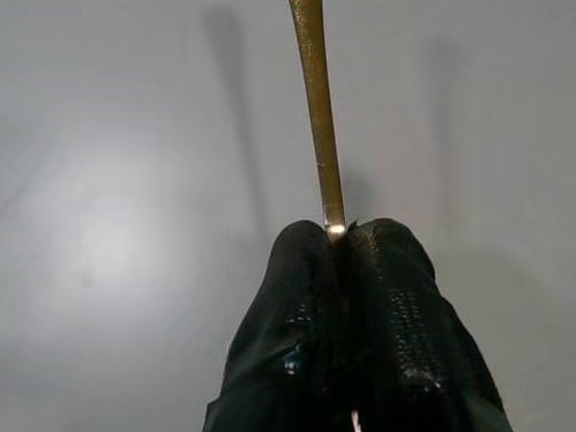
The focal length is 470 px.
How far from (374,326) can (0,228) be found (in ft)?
0.457

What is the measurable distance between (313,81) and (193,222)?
0.085 metres

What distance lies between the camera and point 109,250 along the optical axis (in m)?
0.157

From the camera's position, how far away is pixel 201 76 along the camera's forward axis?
19.7 cm

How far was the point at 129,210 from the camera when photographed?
164 millimetres

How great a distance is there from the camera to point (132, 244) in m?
0.158

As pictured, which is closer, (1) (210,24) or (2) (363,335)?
(2) (363,335)

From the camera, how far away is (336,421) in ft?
0.224

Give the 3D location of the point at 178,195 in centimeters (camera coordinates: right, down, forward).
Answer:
(-3.9, -0.7, 16.9)

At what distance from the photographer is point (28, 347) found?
0.466 feet

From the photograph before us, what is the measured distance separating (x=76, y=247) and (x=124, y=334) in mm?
34

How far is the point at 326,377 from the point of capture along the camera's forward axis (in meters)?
0.066

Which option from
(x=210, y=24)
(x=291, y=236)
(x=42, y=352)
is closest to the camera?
(x=291, y=236)

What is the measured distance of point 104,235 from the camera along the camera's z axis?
0.159 m

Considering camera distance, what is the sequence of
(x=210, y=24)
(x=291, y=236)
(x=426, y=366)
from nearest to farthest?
(x=426, y=366) < (x=291, y=236) < (x=210, y=24)

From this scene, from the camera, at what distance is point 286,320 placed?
0.067 meters

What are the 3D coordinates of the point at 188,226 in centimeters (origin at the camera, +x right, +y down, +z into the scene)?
(-3.4, 0.4, 16.3)

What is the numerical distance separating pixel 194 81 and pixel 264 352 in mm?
155

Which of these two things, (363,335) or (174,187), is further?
(174,187)

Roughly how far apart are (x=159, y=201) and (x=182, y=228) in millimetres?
14

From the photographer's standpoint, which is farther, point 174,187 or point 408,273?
point 174,187

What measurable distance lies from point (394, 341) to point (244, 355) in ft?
0.068

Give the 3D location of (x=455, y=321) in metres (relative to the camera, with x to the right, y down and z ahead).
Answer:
(0.024, 0.015, 0.068)
